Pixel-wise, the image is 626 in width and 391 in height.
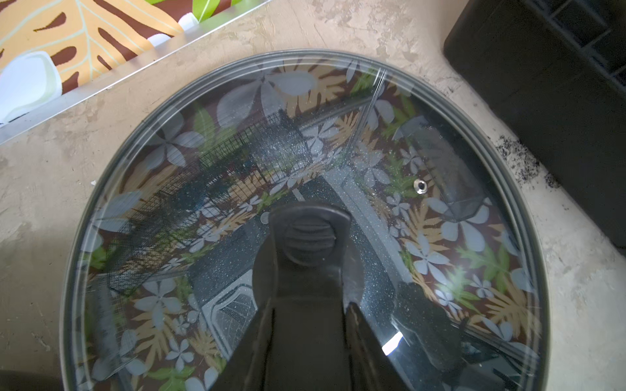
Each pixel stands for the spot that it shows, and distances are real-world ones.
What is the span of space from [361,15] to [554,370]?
16.81 inches

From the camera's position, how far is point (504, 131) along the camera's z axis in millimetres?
260

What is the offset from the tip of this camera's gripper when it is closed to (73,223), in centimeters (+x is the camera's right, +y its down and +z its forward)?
(-25.7, -1.9, 14.2)

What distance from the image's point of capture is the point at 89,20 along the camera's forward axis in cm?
24.7

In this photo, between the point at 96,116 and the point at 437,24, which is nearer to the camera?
the point at 96,116

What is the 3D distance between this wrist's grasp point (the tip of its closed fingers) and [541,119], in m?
0.294

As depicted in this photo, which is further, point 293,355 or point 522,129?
point 522,129

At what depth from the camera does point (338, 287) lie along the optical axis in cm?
9.2

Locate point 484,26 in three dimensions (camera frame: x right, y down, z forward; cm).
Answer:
(17.2, -15.4, 21.7)

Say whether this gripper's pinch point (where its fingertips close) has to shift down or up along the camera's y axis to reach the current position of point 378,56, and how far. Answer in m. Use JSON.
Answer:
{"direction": "up", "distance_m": 0.213}

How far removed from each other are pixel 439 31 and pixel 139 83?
1.270ft

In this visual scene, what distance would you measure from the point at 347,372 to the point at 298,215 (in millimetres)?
53

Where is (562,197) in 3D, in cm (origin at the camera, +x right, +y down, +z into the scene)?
(28.4, 0.6, 24.6)

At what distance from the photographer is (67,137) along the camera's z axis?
0.842ft

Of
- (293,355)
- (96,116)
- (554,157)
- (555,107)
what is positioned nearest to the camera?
(293,355)

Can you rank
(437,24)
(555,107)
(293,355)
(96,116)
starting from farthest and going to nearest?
1. (437,24)
2. (96,116)
3. (555,107)
4. (293,355)

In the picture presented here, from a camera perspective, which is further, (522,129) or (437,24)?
(437,24)

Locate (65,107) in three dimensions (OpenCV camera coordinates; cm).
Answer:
(-31.0, -10.0, 27.6)

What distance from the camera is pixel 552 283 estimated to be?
0.755ft

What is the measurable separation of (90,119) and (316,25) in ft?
0.980

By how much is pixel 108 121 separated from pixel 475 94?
0.445m

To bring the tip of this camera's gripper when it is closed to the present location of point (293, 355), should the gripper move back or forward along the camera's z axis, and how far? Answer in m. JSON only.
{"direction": "back", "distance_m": 0.020}

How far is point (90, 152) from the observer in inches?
9.98

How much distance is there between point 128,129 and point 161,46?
0.127 meters

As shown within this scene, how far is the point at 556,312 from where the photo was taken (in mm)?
225

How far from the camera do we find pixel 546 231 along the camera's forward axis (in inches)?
9.43

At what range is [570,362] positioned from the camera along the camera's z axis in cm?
21.6
